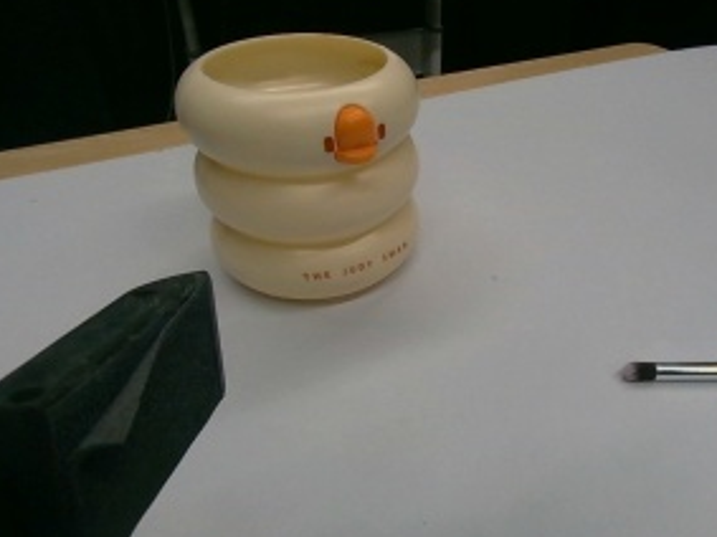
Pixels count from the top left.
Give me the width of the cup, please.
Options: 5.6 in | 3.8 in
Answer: 3.8 in
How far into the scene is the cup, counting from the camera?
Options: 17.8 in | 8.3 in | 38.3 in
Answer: 8.3 in
